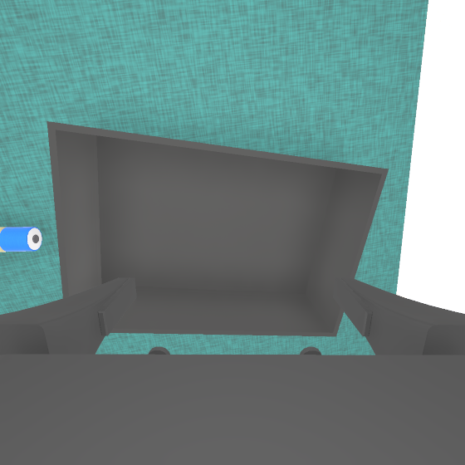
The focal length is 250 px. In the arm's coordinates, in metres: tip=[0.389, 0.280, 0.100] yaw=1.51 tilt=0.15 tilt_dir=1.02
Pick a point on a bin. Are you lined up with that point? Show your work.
Bin: pixel (209, 231)
Spot straight below the gripper: (215, 213)
Offset right in the picture ≈ -0.006 m
Offset up in the picture ≈ -0.018 m
Picture right, in the arm's axes = (cos(yaw), sin(yaw)) = (cos(1.51), sin(1.51)) = (0.061, 0.998)
Picture up, in the arm's axes = (-sin(yaw), cos(yaw)) = (-0.998, 0.061)
Move = offset right · picture right + offset up · picture up = -0.006 · (0.061, 0.998) + (-0.018) · (-0.998, 0.061) = (0.018, -0.007) m
Target = tip + move = (0.389, 0.280) + (0.018, -0.007) = (0.407, 0.273) m
Length of the move = √(0.018² + (-0.007)²) = 0.019 m
Lined up (within 0.02 m)? 0.019 < 0.02, so yes
